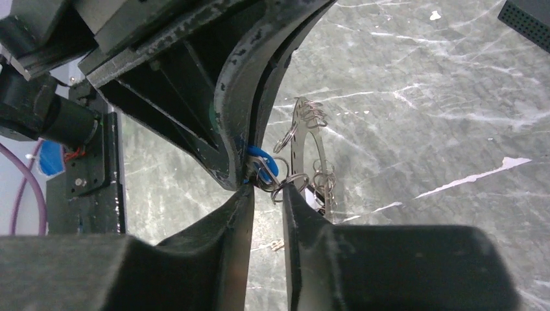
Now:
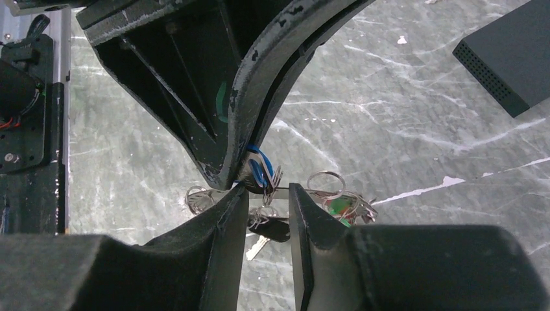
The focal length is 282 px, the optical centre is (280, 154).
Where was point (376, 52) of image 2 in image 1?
[407, 34]
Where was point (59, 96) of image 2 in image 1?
[113, 124]
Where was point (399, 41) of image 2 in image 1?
[431, 17]
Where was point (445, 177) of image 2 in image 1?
[505, 158]
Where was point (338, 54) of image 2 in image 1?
[365, 43]
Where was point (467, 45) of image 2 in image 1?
[515, 5]
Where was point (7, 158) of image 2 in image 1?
[77, 183]
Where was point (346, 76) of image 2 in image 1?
[375, 64]
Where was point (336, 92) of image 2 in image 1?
[367, 83]
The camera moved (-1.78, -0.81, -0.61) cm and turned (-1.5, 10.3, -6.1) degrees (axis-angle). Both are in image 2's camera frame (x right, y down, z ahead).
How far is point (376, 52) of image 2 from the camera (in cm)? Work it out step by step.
Same point in image 1: (407, 34)
Lens distortion: small
With the camera's turn undone = (407, 34) rotated by (1.5, -10.3, 6.1) degrees = (363, 44)
Shift in x = 363 − 376 = -13 px
Pixels from centre = 363 − 280 = 83 px
Depth = (focal length × move right − pixels from centre × move ahead) / shift = (282 × (-1.78) − 83 × (-0.61)) / (-13) = (-501.96 − (-50.63)) / (-13) = -451.33 / (-13) = 34.7 cm
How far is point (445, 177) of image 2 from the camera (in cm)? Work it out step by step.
Same point in image 1: (505, 158)
Lens distortion: small
With the camera's turn undone = (505, 158) rotated by (1.5, -10.3, 6.1) degrees = (431, 169)
Shift in x = 431 − 445 = -14 px
Pixels from centre = 431 − 280 = 151 px
Depth = (focal length × move right − pixels from centre × move ahead) / shift = (282 × (-1.78) − 151 × (-0.61)) / (-14) = (-501.96 − (-92.11)) / (-14) = -409.85 / (-14) = 29.3 cm
